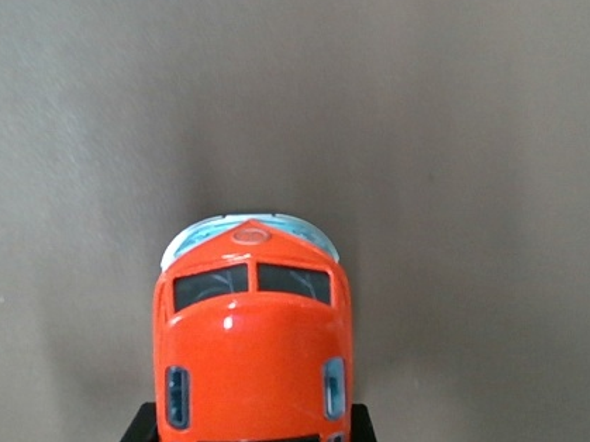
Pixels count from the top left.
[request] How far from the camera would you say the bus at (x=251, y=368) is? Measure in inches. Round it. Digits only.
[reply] 5
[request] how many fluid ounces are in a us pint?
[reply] 16 fluid ounces
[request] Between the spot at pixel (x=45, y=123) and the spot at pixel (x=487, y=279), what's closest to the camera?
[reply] spot at pixel (x=45, y=123)
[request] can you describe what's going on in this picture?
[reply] a shiny orange-red toy vehicle with dark windows and a pale blue front edge sits at the bottom of the view, with black gripper tips on either side of it. the rest of the photo is a plain, greyish-brown surface with some soft shadows.
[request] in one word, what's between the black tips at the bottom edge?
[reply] toy
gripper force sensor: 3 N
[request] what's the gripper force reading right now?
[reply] 3 newtons
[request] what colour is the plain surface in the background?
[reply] it's a greyish brown.
